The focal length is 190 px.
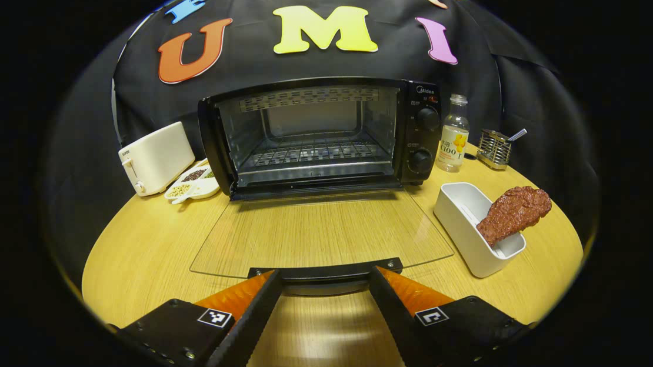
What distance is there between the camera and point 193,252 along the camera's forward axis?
0.613ft

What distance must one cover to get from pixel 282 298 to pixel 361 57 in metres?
0.675

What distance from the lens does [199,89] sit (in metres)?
0.421

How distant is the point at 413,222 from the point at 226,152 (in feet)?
0.924

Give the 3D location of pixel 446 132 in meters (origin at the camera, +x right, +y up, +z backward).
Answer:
(0.232, 0.117, -0.301)

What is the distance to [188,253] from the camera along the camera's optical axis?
18.3 cm

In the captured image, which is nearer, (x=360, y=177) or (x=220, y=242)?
(x=220, y=242)

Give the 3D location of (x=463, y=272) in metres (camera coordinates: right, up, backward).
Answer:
(0.149, -0.105, -0.140)

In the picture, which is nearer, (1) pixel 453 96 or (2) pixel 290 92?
(2) pixel 290 92

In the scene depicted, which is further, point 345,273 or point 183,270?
point 183,270

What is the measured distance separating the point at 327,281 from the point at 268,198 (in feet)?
0.561

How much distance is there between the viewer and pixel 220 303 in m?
0.075

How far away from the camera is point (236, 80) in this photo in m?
0.443

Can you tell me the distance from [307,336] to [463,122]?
1.413ft

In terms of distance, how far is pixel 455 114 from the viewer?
28.0 cm

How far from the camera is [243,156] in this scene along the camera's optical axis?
0.304 meters

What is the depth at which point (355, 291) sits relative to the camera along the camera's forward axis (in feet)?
0.474
